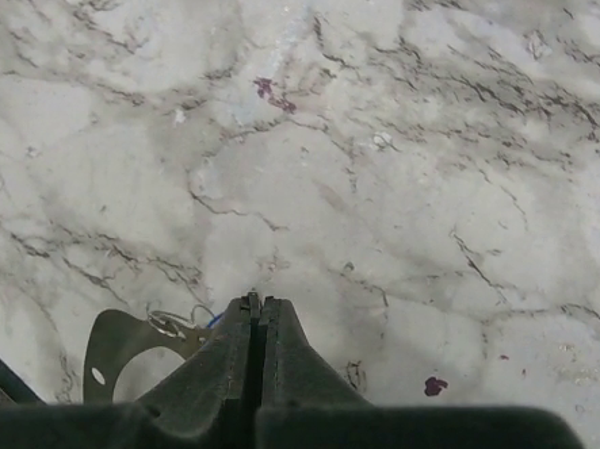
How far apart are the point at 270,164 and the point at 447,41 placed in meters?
0.091

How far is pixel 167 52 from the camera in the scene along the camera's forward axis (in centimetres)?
26.4

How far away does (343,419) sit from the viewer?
32mm

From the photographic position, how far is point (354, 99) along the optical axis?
23.2 cm

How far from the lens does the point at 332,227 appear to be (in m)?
0.234

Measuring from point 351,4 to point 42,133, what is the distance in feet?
0.590

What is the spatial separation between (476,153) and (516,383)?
0.092 metres

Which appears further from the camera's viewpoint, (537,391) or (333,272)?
(333,272)

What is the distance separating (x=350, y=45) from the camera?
23.3 cm

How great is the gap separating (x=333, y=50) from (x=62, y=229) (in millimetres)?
171

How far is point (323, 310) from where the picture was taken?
0.234 metres

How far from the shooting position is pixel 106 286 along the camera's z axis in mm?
274

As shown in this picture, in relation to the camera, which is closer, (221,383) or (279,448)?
(279,448)

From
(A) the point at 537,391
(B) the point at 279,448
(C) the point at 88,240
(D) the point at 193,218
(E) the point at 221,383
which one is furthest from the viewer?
(C) the point at 88,240

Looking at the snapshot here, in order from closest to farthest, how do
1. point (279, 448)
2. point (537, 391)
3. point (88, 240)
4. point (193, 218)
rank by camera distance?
point (279, 448) < point (537, 391) < point (193, 218) < point (88, 240)

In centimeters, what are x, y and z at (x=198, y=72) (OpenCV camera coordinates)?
(-4.9, -7.4, 25.8)

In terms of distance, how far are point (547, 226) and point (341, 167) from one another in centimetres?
8.6

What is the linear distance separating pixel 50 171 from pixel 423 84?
0.201 m

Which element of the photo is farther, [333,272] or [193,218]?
[193,218]

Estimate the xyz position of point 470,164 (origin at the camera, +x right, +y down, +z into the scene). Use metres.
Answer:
(0.068, -0.024, 0.215)

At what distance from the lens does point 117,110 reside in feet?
0.897

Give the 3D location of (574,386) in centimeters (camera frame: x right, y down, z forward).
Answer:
(10.4, 6.1, 20.0)

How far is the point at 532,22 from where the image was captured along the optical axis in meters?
0.208
